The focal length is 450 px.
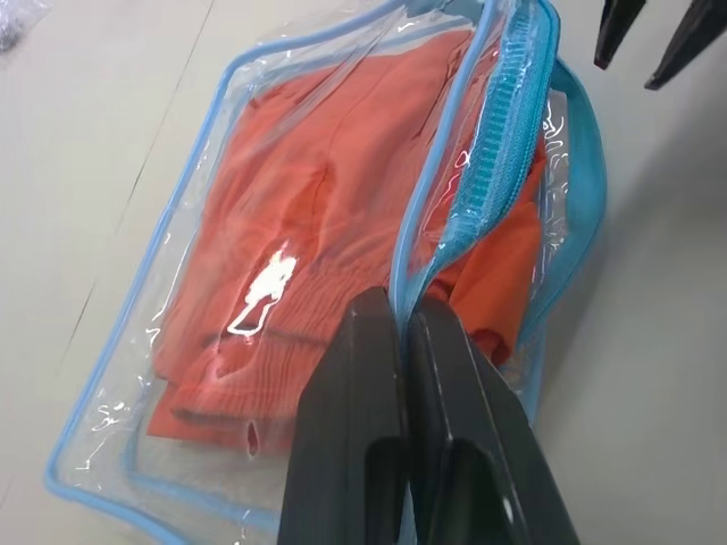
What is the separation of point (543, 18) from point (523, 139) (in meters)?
0.040

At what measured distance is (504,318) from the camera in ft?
0.407

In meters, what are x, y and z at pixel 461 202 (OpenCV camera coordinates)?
(0.021, -0.015, 0.097)

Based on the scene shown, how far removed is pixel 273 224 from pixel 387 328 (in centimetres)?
9.0

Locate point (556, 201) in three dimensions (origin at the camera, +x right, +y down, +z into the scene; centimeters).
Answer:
(7.0, -2.7, 16.3)

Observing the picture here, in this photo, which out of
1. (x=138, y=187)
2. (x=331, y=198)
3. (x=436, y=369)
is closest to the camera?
(x=436, y=369)

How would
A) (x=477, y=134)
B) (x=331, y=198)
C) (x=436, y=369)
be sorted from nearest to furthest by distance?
1. (x=436, y=369)
2. (x=477, y=134)
3. (x=331, y=198)

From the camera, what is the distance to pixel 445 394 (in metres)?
0.063

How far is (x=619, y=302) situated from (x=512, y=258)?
2.48 inches

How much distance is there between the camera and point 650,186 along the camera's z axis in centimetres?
18.0

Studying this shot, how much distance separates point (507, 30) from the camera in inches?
4.50

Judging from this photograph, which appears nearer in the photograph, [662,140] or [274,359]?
[274,359]

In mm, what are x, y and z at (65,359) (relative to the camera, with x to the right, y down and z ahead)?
(-181, 52, 269)

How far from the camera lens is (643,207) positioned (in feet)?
0.581

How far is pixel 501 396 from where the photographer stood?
0.212 feet

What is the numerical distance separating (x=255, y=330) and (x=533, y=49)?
107mm

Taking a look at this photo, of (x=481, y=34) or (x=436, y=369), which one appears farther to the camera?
(x=481, y=34)

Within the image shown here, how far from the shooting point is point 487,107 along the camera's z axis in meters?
0.105

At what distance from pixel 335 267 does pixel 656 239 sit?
0.420 ft

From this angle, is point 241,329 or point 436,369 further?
point 241,329

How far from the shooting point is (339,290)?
123 mm

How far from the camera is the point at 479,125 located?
10.4cm
